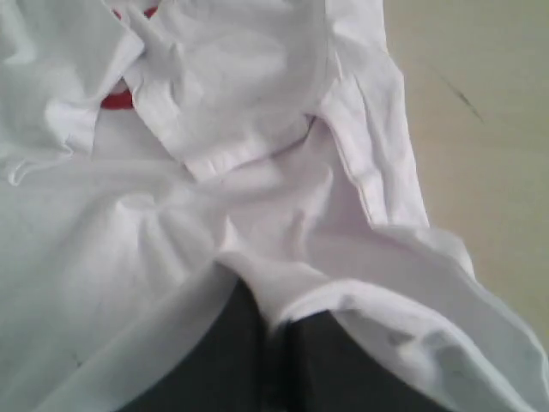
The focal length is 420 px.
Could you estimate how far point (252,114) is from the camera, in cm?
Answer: It's 28.9cm away.
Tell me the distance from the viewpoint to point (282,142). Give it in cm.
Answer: 27.6cm, roughly.
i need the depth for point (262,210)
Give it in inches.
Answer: That's 10.4in.
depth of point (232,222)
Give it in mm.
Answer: 267mm from the camera.
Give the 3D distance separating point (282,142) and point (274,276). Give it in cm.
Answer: About 17.4cm, straight-line.
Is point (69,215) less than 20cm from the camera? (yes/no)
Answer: no
